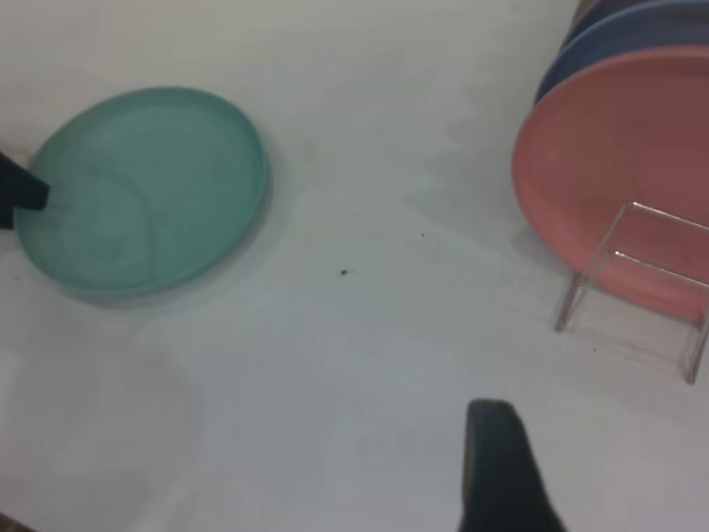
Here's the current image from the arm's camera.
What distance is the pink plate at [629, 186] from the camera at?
About 0.439 metres.
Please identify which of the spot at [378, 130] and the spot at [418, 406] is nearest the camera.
The spot at [418, 406].
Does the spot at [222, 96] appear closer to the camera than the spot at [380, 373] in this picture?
No.
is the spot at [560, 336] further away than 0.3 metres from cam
Yes.
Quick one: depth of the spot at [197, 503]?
About 0.451 metres.
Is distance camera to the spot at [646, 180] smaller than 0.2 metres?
No.
